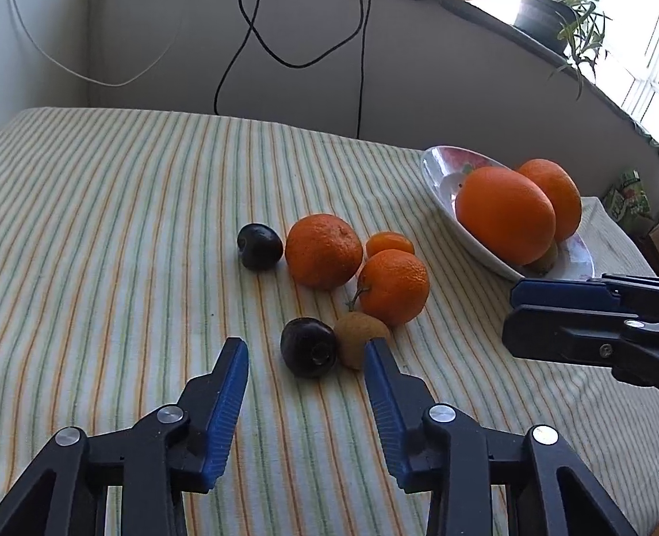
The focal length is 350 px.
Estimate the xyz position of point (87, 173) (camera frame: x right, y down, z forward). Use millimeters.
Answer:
(-164, -64, 193)

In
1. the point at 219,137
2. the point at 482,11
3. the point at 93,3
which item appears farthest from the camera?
the point at 482,11

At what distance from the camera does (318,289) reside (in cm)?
18.7

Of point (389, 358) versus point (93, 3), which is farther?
point (93, 3)

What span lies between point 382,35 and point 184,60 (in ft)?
0.919

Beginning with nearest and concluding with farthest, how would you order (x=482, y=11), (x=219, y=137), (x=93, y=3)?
(x=219, y=137)
(x=93, y=3)
(x=482, y=11)

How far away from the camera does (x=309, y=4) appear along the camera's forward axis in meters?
0.371

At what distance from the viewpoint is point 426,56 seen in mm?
454

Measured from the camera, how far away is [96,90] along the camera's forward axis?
0.387 meters

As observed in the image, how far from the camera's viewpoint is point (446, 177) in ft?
0.943

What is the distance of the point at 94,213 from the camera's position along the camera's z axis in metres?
0.173

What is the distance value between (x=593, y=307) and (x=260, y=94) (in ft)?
1.565

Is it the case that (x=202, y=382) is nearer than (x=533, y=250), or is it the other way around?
(x=202, y=382)

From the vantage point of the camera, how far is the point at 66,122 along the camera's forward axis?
0.225m

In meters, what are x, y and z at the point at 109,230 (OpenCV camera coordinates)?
(-0.122, -0.020, 0.169)

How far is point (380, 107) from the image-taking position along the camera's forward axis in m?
0.512

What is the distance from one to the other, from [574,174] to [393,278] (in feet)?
2.630

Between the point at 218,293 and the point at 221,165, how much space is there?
4.44 inches

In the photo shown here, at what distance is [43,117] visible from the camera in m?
0.221

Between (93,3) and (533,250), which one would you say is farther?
(93,3)

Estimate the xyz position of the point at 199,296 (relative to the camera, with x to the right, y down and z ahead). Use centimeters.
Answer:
(-6.2, 1.4, 16.1)

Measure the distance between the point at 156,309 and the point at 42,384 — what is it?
0.065 m

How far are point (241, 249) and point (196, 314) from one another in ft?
0.139
